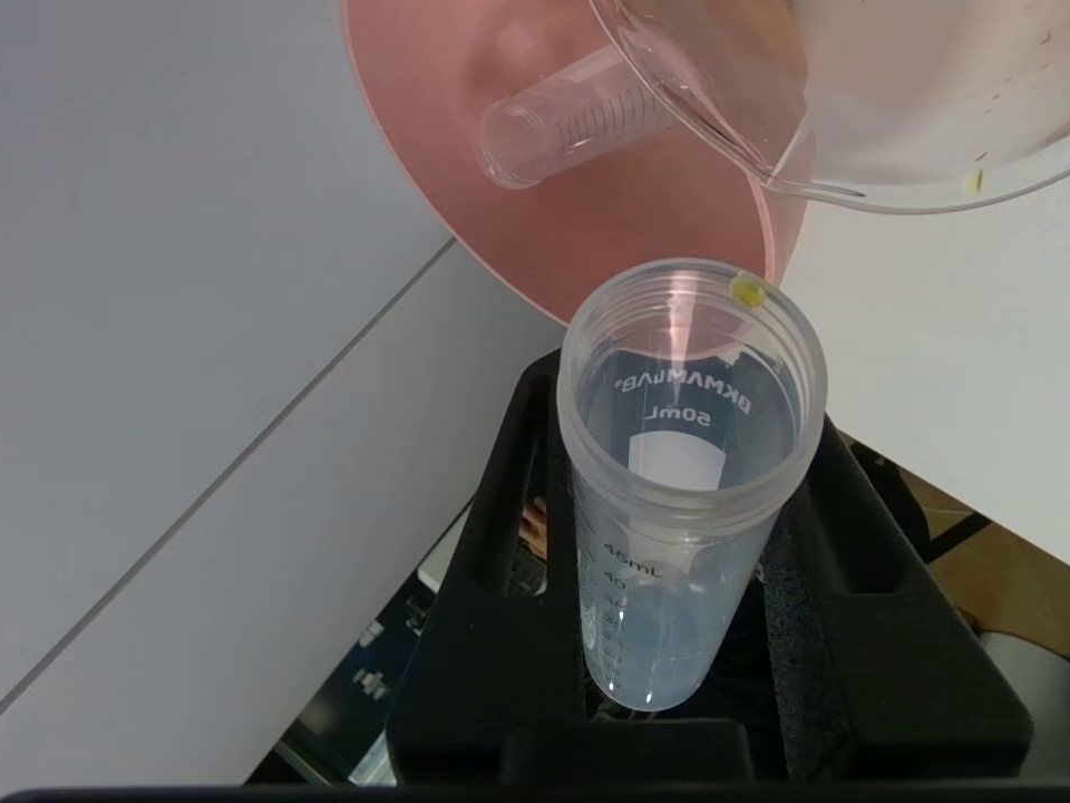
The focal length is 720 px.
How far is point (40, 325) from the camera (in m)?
0.249
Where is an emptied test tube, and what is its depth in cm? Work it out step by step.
Position in the image: (586, 113)
Edge pixels: (547, 78), (588, 160)
Span in the image = sqrt((588 - 547)**2 + (160 - 78)**2) = 92 px
Real span ~ 2.9 cm
Depth = focal length * real span / span in the image = 720 * 2.9 / 92 = 22.7 cm
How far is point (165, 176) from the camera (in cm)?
25.8
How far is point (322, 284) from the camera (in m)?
0.360
